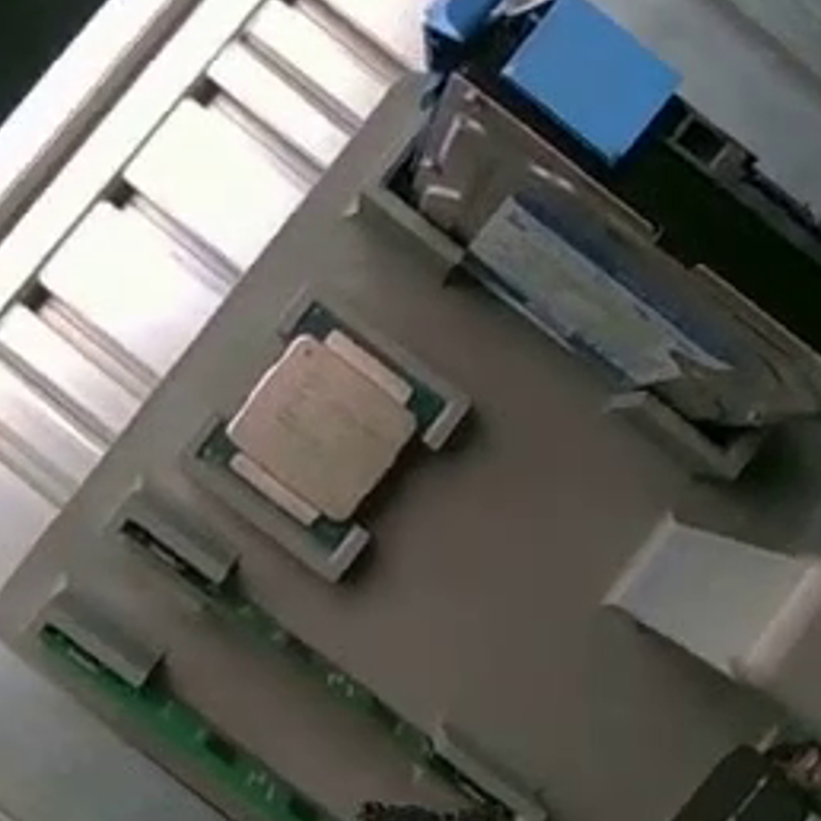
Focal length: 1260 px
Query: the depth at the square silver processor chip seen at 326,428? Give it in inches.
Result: 13.9 in
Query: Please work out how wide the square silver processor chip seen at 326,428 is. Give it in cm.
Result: 4.3 cm
